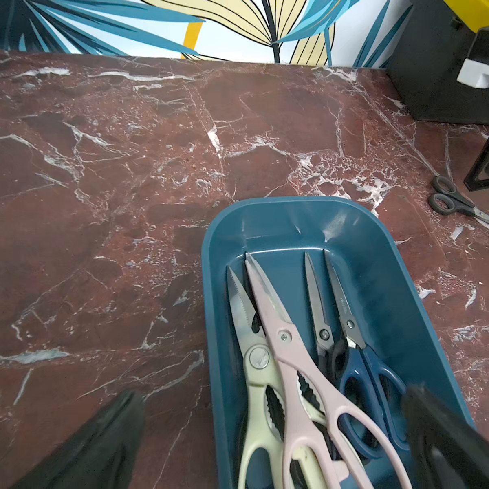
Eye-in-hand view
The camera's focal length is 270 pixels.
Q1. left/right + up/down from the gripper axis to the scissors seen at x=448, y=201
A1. The in-plane displacement from the gripper axis to the scissors seen at x=448, y=201 amounts to 24.5 cm to the right and 3.5 cm down.

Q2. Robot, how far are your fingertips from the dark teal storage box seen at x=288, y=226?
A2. From the fingertips, the distance to the dark teal storage box seen at x=288, y=226 comes to 18.6 cm.

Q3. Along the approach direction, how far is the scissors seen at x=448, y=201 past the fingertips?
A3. Only counting the approach direction, the scissors seen at x=448, y=201 are forward of the fingertip plane by 30.2 cm.

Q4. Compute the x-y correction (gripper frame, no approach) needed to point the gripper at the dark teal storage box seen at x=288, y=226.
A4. To center the dark teal storage box seen at x=288, y=226 on the tool axis, the gripper moves 1.5 cm to the right and 2.0 cm down.

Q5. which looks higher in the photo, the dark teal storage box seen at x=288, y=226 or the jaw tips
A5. The dark teal storage box seen at x=288, y=226 is higher in the photo.

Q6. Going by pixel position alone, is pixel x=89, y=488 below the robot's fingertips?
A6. Yes.

